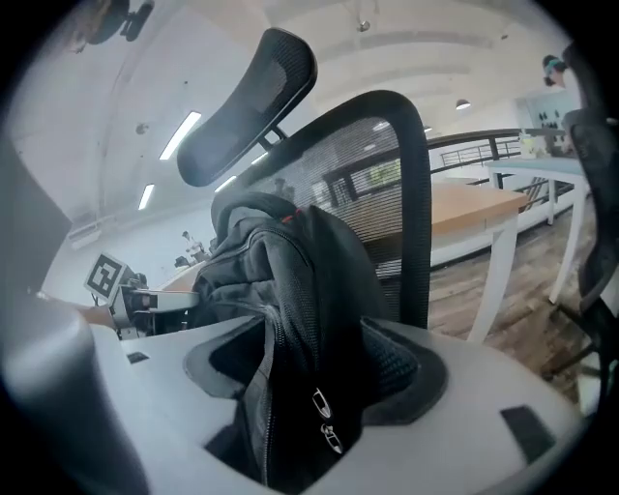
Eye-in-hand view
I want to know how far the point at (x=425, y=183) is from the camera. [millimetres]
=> It's about 151 mm away.
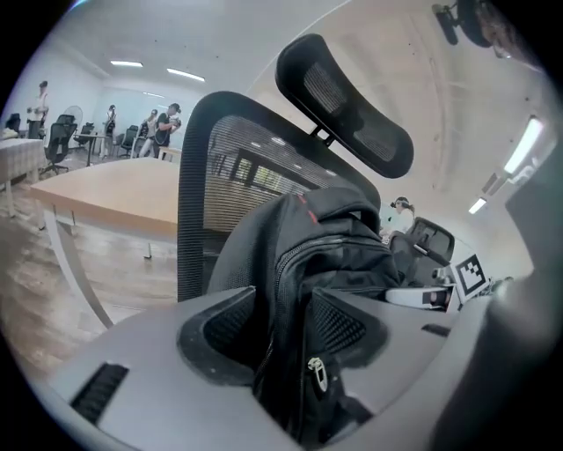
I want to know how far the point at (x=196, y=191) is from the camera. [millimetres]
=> It's about 177 mm away.
